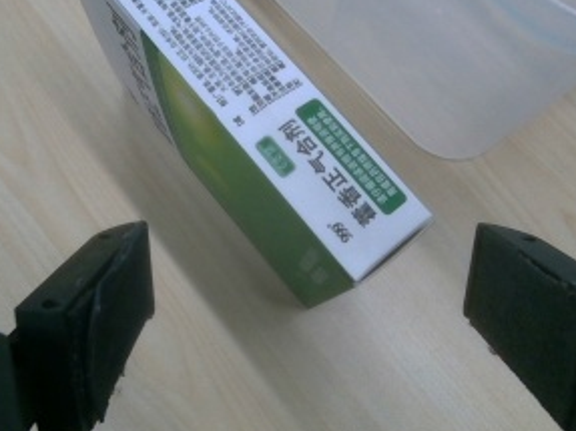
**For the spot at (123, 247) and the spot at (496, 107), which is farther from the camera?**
the spot at (496, 107)

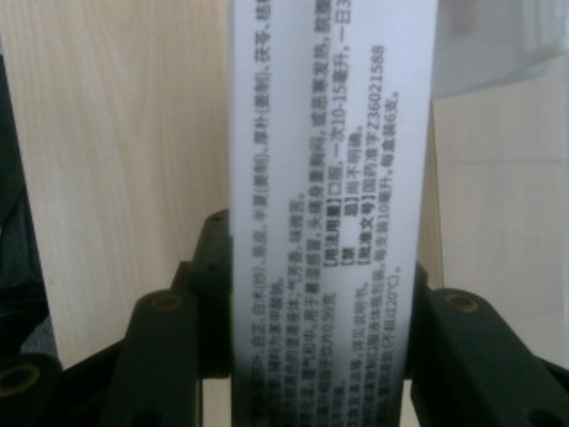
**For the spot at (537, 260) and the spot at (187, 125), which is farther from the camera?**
the spot at (537, 260)

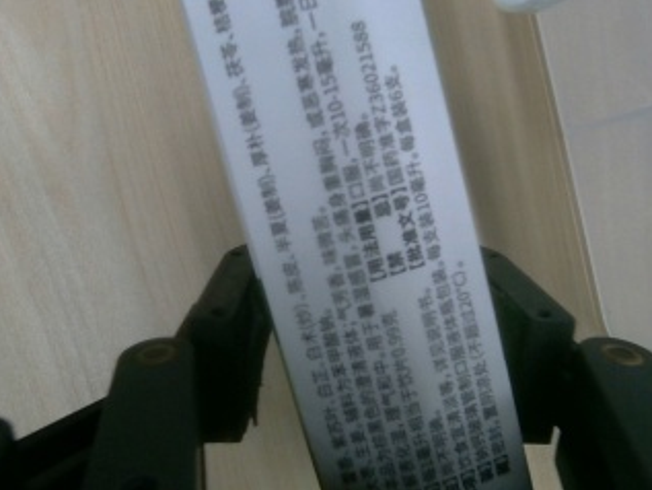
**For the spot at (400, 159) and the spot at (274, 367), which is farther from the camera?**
the spot at (274, 367)

